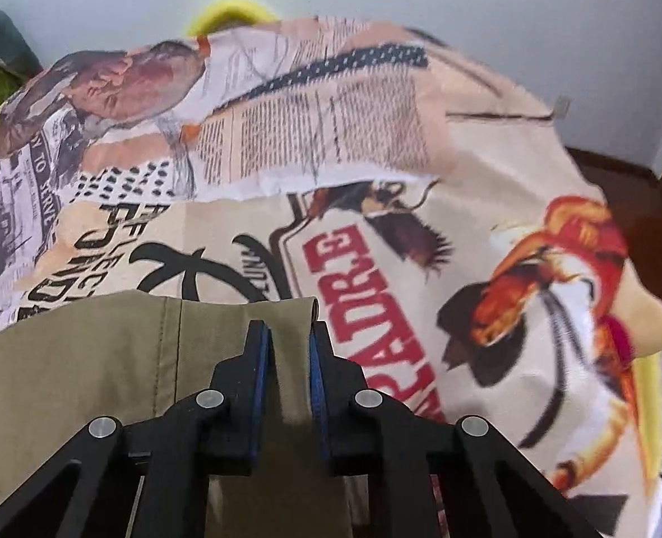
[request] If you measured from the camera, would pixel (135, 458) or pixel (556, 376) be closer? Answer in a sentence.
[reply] Pixel (135, 458) is nearer.
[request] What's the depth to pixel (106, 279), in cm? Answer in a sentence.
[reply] Its depth is about 16.8 cm.
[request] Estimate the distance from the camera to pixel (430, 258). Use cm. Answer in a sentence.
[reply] It's about 19.1 cm away.
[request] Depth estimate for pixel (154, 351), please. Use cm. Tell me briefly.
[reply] Depth: 12.3 cm.
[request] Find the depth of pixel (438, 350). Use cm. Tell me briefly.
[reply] Roughly 14.4 cm from the viewpoint.
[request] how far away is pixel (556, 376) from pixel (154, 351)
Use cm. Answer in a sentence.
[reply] That's roughly 15.1 cm.
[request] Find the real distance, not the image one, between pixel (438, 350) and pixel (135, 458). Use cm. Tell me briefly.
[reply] Estimated: 12.3 cm.
